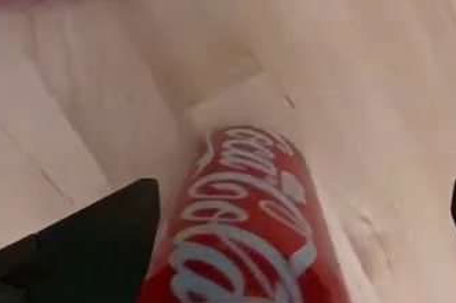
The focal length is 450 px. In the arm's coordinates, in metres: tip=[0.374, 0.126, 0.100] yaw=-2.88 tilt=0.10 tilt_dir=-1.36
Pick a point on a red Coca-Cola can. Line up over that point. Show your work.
Red Coca-Cola can: at (244, 252)
Going straight down, the gripper lands at: (289, 98)
Offset right in the image: about -0.017 m
Offset up in the image: about -0.016 m
Image right, in the arm's axes = (cos(yaw), sin(yaw)) = (cos(-2.88), sin(-2.88)) = (-0.966, -0.259)
Image up, in the arm's axes = (-sin(yaw), cos(yaw)) = (0.259, -0.966)
Move = offset right * image right + offset up * image up = -0.017 * (-0.966, -0.259) + (-0.016) * (0.259, -0.966) = (0.012, 0.020) m
Goal = tip + move = (0.374, 0.126) + (0.012, 0.020) = (0.386, 0.146) m
Length of the move = sqrt(0.012^2 + 0.020^2) = 0.023 m
Lined up before the move (within 0.02 m)? 0.023 >= 0.02, so no
